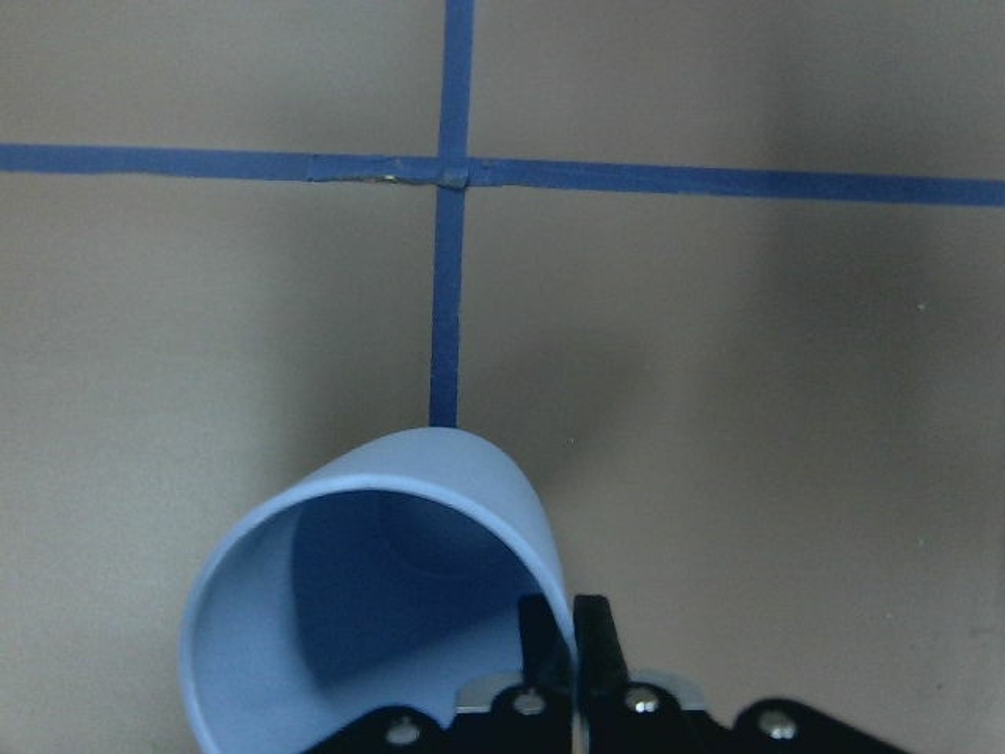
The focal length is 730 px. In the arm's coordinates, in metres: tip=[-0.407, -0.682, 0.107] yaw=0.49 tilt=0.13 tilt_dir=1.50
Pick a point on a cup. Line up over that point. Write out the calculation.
Cup: at (365, 589)
Where the gripper would land: (524, 535)
Error right in the picture ≈ -0.052 m
Error up in the picture ≈ -0.006 m
Picture right, in the arm's axes = (cos(yaw), sin(yaw)) = (cos(0.49), sin(0.49)) = (0.882, 0.471)
Picture up, in the arm's axes = (-sin(yaw), cos(yaw)) = (-0.471, 0.882)
Move = error right × picture right + error up × picture up = -0.052 × (0.882, 0.471) + (-0.006) × (-0.471, 0.882) = (-0.043, -0.030) m
Target = tip + move = (-0.407, -0.682) + (-0.043, -0.030) = (-0.450, -0.712) m
Length of the move = √((-0.043)² + (-0.030)²) = 0.052 m
Already lined up (within 0.02 m)? 0.052 ≥ 0.02, so no
